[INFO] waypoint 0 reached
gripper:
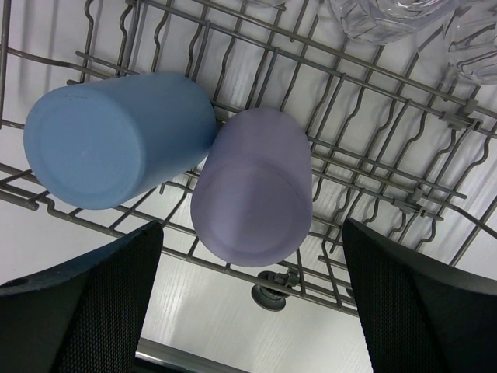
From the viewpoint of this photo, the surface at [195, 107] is 218 mm away.
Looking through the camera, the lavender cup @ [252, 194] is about 145 mm away.
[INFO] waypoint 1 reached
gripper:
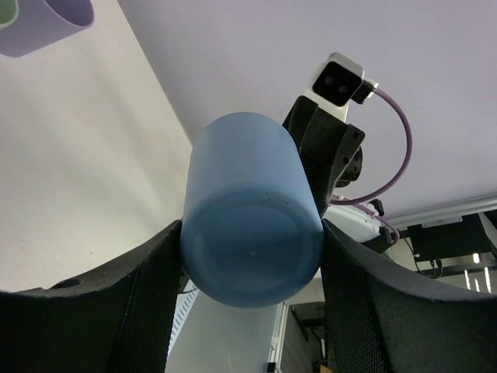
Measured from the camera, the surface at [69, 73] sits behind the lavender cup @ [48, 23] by 141 mm.
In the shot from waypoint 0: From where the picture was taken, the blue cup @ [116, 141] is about 140 mm away.
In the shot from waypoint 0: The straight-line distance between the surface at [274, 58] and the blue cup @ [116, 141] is 159 mm.
